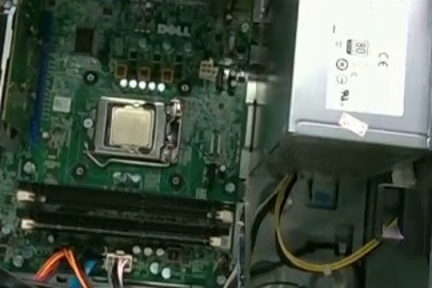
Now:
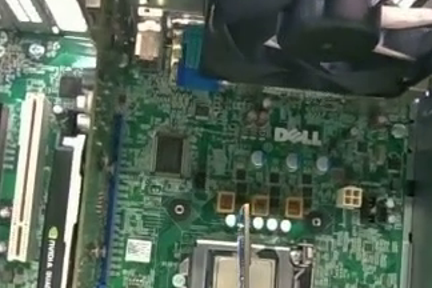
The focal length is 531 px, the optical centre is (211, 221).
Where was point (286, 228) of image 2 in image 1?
[161, 89]
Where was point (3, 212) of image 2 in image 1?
out of view
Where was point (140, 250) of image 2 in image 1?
[63, 103]
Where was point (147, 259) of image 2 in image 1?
[67, 110]
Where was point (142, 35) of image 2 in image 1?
out of view
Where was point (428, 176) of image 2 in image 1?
[262, 57]
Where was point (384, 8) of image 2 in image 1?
out of view
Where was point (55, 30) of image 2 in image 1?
out of view
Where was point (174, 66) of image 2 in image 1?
out of view
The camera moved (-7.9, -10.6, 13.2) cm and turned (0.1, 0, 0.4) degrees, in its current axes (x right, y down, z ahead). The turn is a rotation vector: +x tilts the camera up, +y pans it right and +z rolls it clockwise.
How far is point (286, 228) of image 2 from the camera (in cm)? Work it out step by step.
Match in image 1: (161, 89)
Lens distortion: small
With the camera's turn undone = (161, 89) rotated by (-0.1, 0, -0.4) degrees = (160, 90)
Shift in y = 90 − 228 = -138 px
Pixels from centre = 90 − 221 = -131 px
Depth = (focal length × move down − pixels from centre × move ahead) ÷ shift = (531 × (-10.6) − (-131) × 13.2) ÷ (-138) = (-5628.6 − (-1729.2)) ÷ (-138) = -3899.4 ÷ (-138) = 28.3 cm
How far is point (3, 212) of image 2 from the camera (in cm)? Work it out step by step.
Match in image 1: out of view, so can't triangulate
Depth by eye ≈ 26.7 cm
